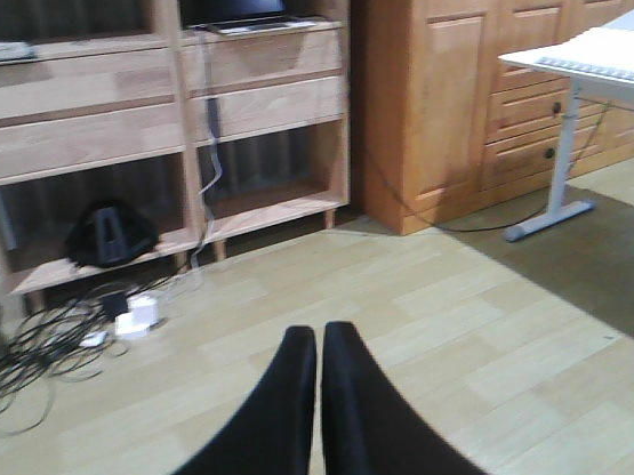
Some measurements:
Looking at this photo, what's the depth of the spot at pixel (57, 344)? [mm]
1614 millimetres.
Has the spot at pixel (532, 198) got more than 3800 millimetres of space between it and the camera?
No.
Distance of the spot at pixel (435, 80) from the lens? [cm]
189.8 centimetres.
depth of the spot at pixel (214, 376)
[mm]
1480 millimetres.
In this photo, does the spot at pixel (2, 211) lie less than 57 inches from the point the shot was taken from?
No.
